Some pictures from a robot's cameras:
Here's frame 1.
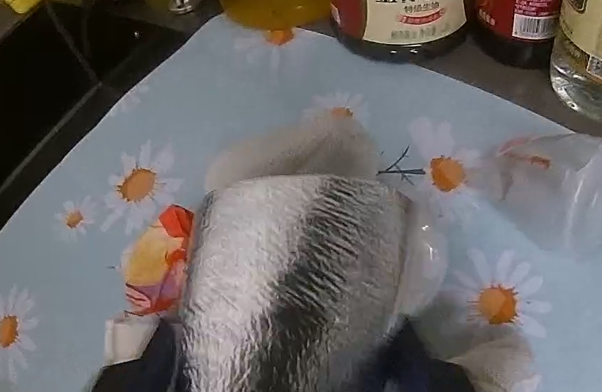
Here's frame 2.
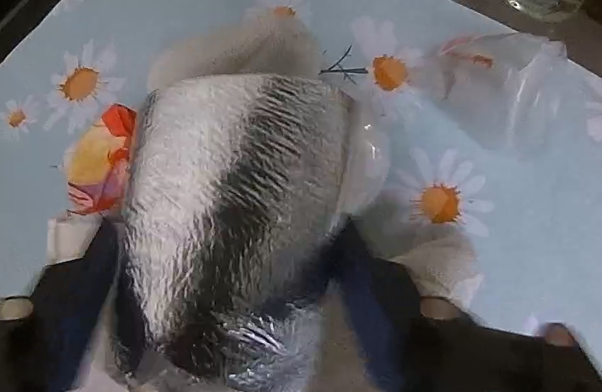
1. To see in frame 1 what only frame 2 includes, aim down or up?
down
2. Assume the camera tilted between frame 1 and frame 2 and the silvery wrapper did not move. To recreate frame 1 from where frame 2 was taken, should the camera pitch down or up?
up
